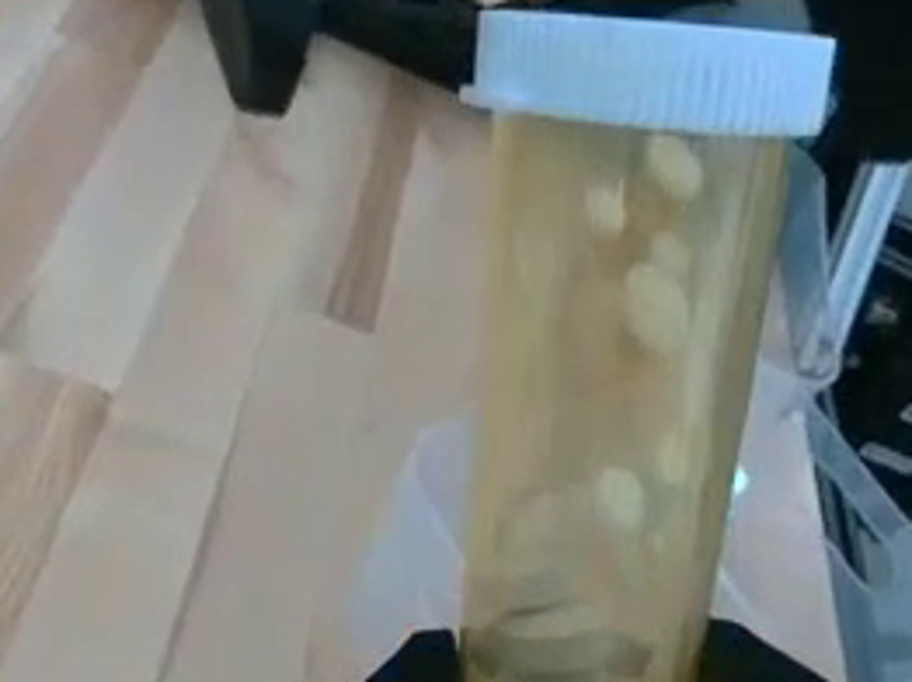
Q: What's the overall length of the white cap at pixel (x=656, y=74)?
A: I'd guess 2.6 centimeters.
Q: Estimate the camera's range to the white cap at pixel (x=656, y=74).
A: Somewhere near 7.7 centimeters.
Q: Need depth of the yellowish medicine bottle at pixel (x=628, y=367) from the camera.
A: I'd say 8.7 centimeters.
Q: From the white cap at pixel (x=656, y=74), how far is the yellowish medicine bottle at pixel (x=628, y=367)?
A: Somewhere around 2.1 centimeters.
